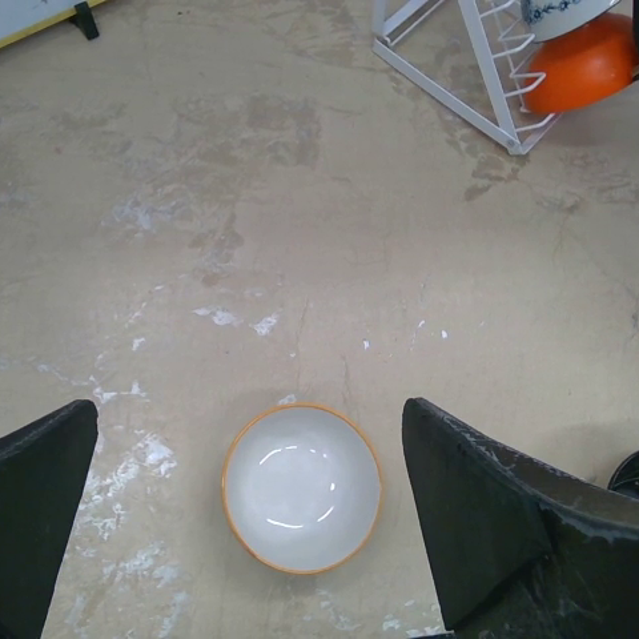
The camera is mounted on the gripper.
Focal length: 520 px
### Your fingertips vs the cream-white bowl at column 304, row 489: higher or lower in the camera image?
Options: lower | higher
higher

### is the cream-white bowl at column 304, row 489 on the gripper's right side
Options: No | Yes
Yes

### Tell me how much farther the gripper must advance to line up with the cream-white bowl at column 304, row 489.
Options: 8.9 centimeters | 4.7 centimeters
8.9 centimeters

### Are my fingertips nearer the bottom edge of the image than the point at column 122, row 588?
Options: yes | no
no

